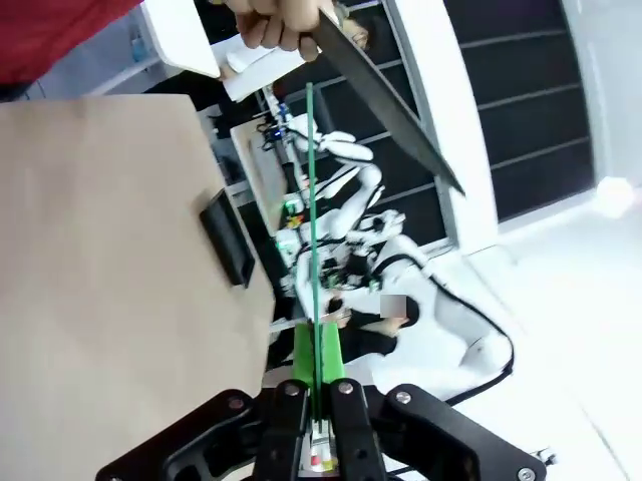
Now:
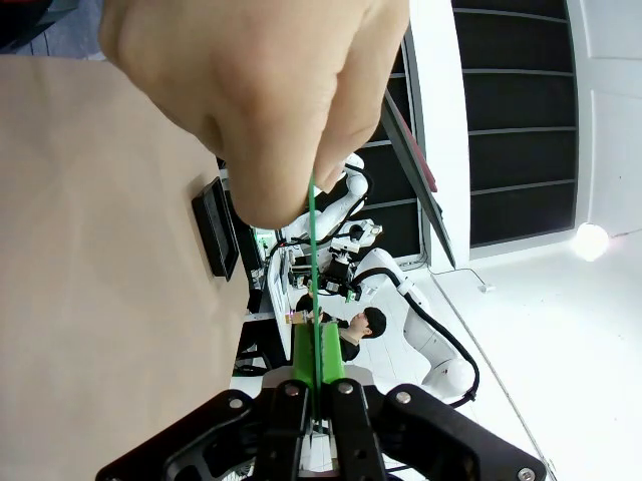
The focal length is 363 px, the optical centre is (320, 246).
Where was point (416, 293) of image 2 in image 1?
[440, 274]
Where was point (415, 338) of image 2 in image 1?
[447, 320]
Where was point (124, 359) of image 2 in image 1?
[143, 373]
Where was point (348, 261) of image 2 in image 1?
[367, 252]
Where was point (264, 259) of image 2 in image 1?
[290, 265]
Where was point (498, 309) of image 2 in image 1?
[533, 279]
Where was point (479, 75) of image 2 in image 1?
[478, 48]
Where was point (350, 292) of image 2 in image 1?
[372, 282]
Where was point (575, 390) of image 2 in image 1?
[620, 350]
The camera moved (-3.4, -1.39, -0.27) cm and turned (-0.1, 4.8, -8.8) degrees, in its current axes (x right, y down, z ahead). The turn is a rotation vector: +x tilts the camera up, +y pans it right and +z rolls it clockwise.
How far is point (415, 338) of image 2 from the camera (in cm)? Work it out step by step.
In image 1: (447, 320)
Lens distortion: too large to triangulate
Estimated depth: about 101.9 cm
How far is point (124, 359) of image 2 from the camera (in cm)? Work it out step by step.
In image 1: (143, 373)
Lens distortion: too large to triangulate
Estimated depth: about 33.3 cm
